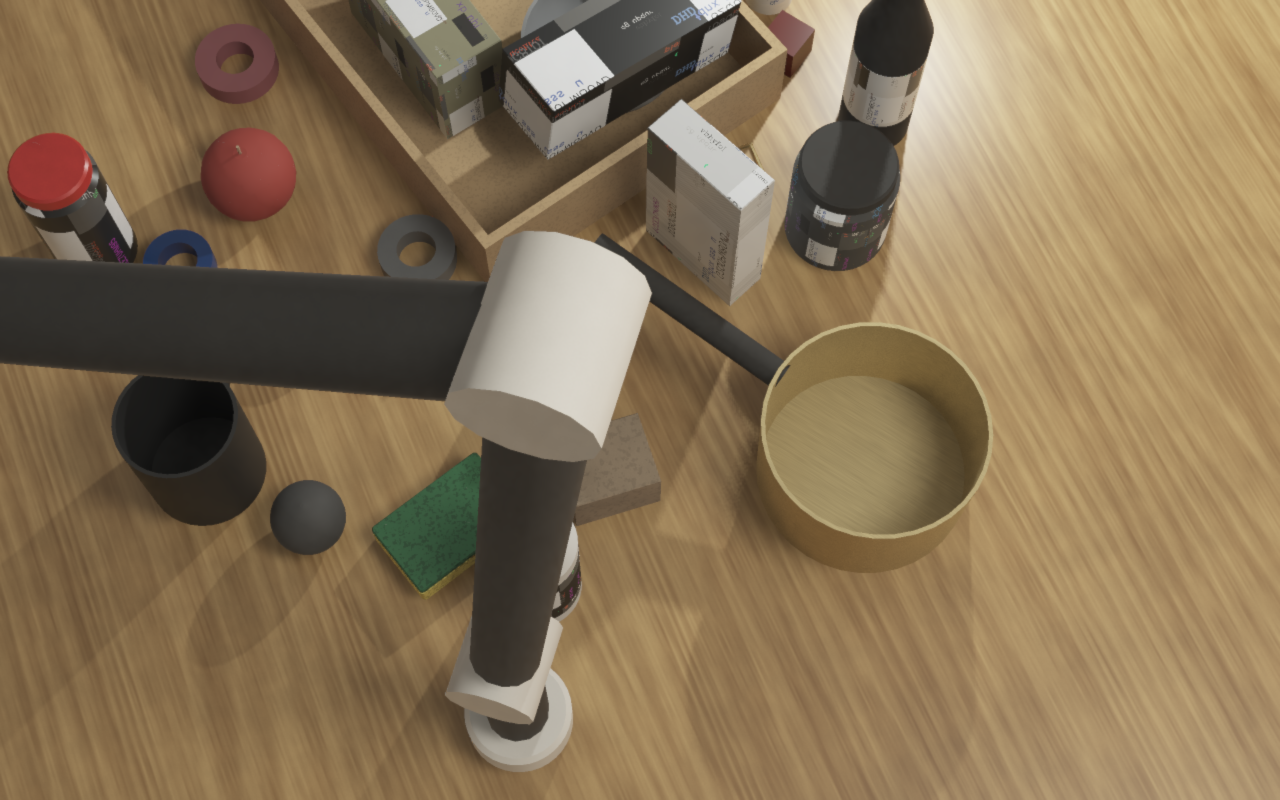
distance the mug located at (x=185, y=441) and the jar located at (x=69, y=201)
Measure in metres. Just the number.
0.20
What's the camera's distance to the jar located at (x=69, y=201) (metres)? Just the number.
1.35
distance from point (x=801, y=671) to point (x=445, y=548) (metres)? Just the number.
0.28
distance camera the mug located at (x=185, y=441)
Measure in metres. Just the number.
1.42
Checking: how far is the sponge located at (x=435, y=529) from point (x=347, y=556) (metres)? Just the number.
0.08
